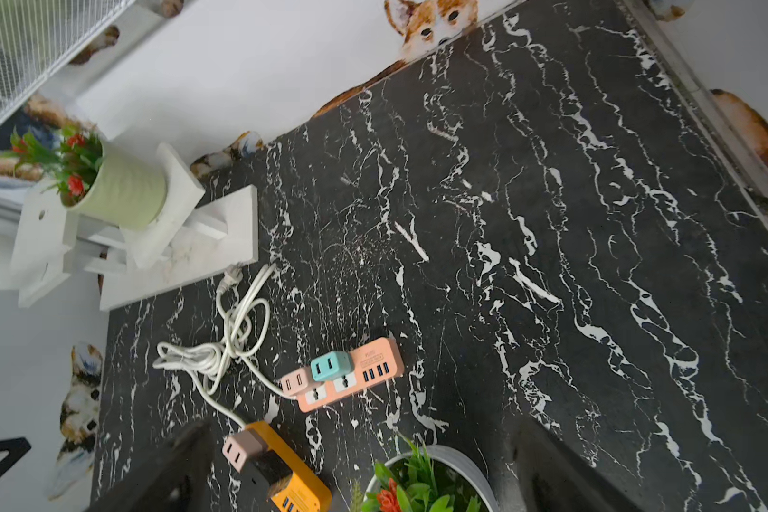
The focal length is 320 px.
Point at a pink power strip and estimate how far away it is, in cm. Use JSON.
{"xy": [374, 358], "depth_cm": 43.4}
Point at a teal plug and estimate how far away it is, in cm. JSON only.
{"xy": [330, 365], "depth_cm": 41.0}
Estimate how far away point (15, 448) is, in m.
0.316
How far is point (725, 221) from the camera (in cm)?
34.1
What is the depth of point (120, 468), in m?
0.626
